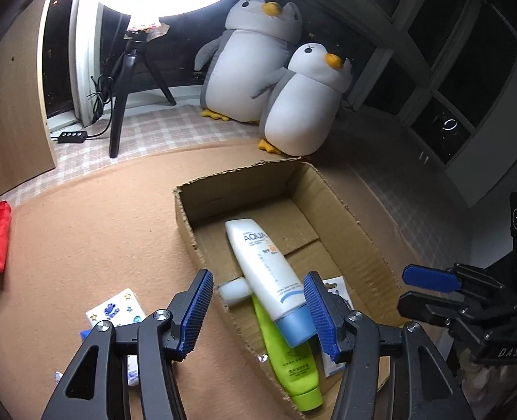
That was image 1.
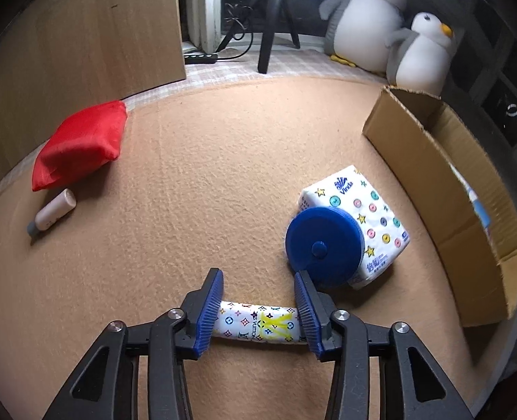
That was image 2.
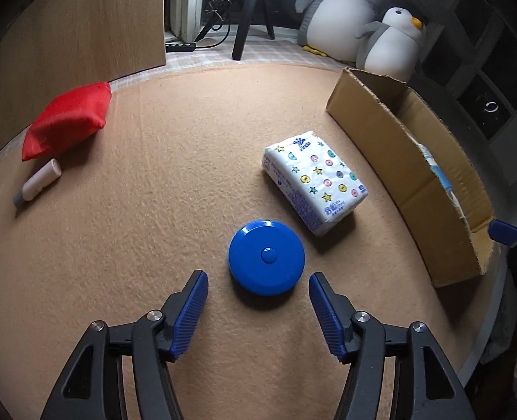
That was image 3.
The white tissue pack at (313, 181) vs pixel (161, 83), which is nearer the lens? The white tissue pack at (313, 181)
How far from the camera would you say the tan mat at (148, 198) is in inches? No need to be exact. 6 inches
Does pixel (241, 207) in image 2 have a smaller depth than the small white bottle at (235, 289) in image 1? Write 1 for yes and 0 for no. 1
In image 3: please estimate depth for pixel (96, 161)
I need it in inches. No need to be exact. 6 inches
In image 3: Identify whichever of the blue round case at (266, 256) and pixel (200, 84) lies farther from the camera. Pixel (200, 84)
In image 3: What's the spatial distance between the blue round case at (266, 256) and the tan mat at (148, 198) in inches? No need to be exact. 4 inches
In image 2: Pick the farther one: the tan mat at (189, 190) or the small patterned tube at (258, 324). The tan mat
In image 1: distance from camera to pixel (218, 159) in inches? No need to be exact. 12 inches
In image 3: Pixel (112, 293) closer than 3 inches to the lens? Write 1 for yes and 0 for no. 0
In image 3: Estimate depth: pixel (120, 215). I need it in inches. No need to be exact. 5 inches
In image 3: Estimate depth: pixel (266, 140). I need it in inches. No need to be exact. 8 inches
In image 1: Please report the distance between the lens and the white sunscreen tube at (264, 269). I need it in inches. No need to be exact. 7 inches
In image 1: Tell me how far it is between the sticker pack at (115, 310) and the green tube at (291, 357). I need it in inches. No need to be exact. 6 inches
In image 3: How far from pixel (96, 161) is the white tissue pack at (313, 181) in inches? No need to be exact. 8 inches
